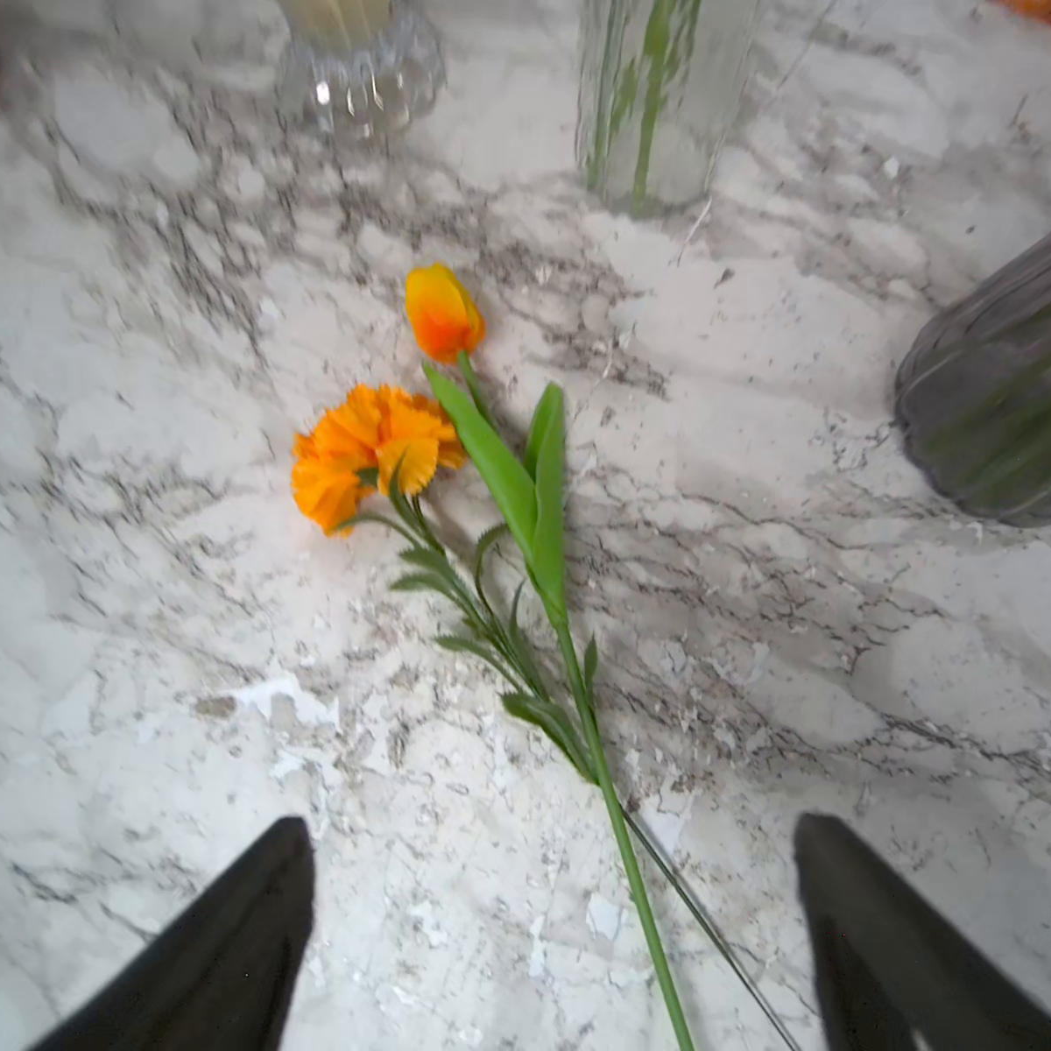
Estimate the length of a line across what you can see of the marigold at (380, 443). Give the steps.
Actual span ≈ 6.9 cm
Edges: (295, 498), (439, 406)
Span in pixels = √((439 - 295)² + (498 - 406)²) = 171 px
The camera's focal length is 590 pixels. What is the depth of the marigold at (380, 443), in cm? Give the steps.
Distance = focal length × actual span / span in pixels = 590 × 6.9 / 171 = 23.8 cm
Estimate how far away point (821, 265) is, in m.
0.307
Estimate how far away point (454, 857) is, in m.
0.235
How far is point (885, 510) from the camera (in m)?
0.272
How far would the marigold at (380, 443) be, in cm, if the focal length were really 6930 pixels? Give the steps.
Distance = focal length × actual span / span in pixels = 6930 × 6.9 / 171 = 279.6 cm
